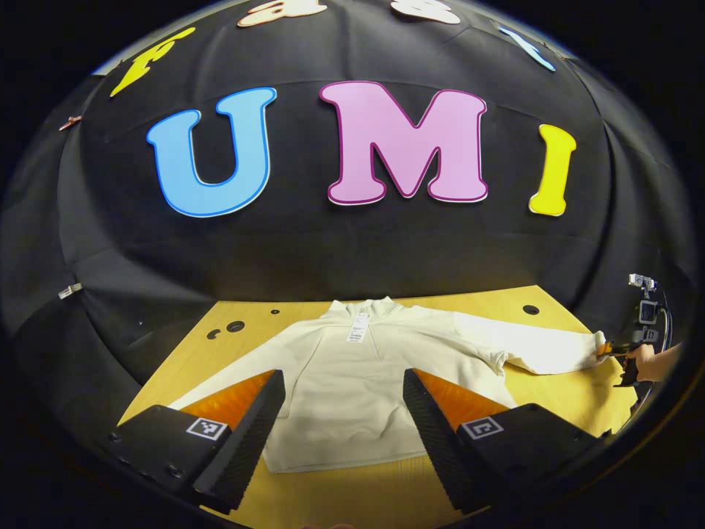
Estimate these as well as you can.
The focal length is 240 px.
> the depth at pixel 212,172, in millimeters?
approximately 404 mm
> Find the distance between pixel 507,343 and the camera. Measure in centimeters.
approximately 39.8 cm
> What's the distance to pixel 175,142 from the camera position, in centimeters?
approximately 34.4 cm
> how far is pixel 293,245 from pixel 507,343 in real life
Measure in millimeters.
approximately 544 mm
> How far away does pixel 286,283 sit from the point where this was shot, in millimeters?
approximately 614 mm
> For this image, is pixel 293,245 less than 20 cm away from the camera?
no
